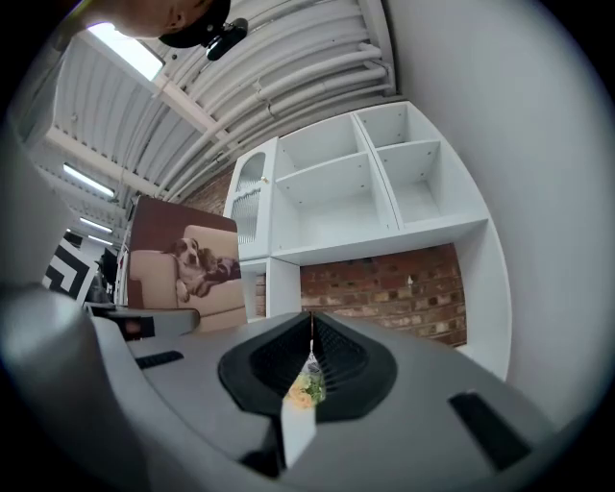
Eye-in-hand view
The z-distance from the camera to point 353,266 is 66 centimeters.
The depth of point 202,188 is 168 centimeters.
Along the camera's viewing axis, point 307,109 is 103 centimeters out.
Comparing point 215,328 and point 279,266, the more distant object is point 279,266.
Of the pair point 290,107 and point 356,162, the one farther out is point 290,107.
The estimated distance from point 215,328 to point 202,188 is 222 centimeters.
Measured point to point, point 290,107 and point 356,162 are 107 centimeters apart.
